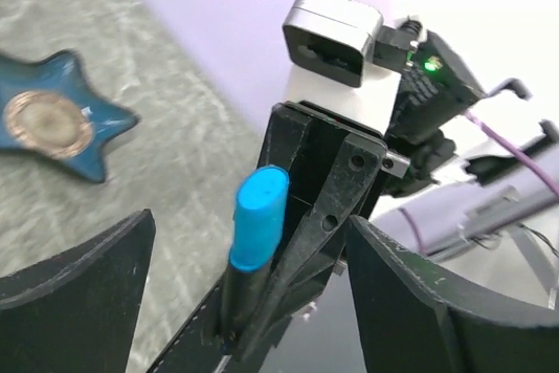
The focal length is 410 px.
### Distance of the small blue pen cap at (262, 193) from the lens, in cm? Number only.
14.7

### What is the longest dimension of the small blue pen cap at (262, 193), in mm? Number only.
43

